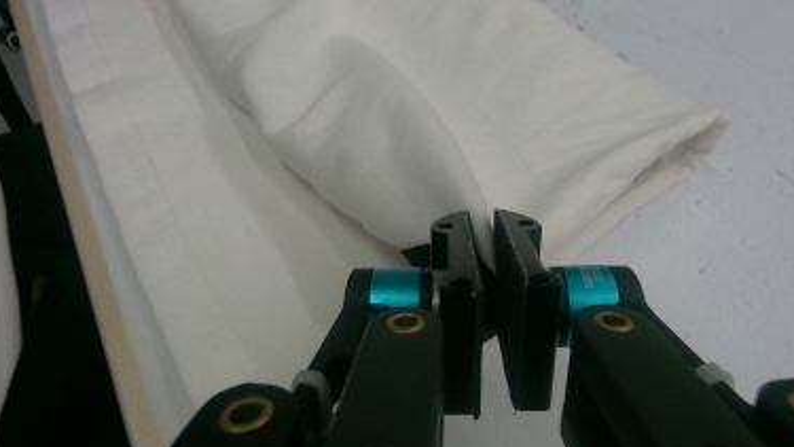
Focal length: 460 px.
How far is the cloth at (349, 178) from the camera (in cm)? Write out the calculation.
True size ≈ 24.1 cm
Edges: (97, 238), (687, 99)
Size in pixels = √((687 − 97)² + (238 − 99)²) = 606 px
Distance = focal length × true size / size in pixels = 460 × 24.1 / 606 = 18.3 cm
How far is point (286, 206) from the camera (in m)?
0.165
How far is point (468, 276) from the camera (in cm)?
8.4
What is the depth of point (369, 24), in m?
0.224
